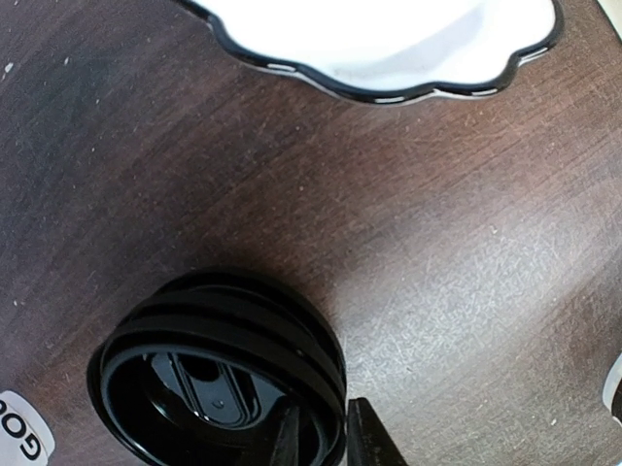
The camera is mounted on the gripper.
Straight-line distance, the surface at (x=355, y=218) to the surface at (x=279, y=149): 41 millimetres.
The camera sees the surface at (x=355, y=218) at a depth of 128 millimetres.
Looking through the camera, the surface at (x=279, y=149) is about 123 millimetres away.
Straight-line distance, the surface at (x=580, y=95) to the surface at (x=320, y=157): 135 millimetres.
